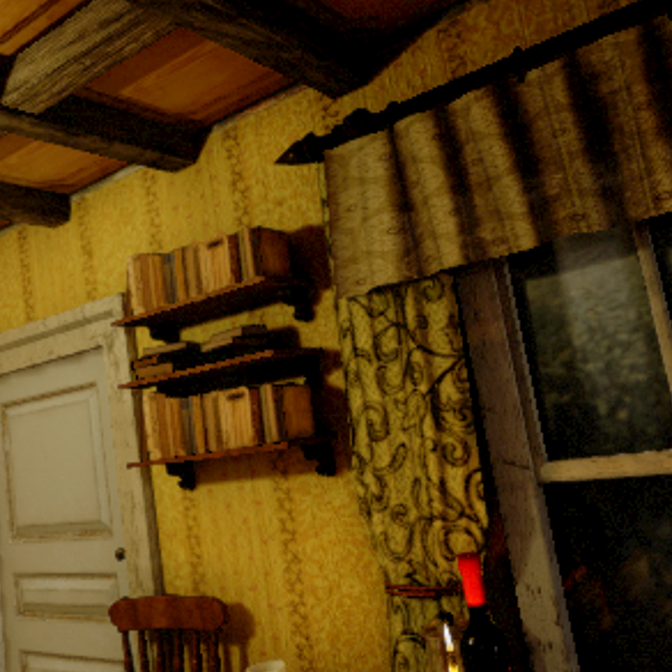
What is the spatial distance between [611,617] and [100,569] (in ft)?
7.28

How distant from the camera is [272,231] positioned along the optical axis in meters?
2.55

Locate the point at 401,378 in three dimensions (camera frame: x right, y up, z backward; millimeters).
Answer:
(193, -125, -2291)

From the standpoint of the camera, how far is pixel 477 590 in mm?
1667

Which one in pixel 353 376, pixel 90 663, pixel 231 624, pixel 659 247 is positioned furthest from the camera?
pixel 90 663

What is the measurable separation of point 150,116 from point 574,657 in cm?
230

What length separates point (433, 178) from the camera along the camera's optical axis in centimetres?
214

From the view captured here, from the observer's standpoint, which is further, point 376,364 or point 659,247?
point 376,364

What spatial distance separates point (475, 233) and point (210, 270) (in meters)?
0.99

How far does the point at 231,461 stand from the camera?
113 inches

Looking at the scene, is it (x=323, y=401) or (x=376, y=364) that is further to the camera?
(x=323, y=401)

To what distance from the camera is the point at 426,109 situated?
7.87 ft

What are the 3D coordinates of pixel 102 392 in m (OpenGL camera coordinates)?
(-1.09, -0.26, -3.36)

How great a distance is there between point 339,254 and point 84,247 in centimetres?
160

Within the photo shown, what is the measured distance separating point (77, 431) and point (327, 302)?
1.58 metres

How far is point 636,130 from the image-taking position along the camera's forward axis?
1.86 meters

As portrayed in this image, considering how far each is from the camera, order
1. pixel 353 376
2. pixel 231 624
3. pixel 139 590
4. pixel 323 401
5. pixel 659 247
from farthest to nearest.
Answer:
pixel 139 590 → pixel 231 624 → pixel 323 401 → pixel 353 376 → pixel 659 247

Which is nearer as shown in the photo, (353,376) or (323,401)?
(353,376)

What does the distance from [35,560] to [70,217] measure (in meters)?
1.71

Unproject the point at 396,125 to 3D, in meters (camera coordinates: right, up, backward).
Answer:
(0.18, 0.64, -2.22)

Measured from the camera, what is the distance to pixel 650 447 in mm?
2103

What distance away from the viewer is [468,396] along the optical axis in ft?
7.17

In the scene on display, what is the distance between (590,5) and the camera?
212cm
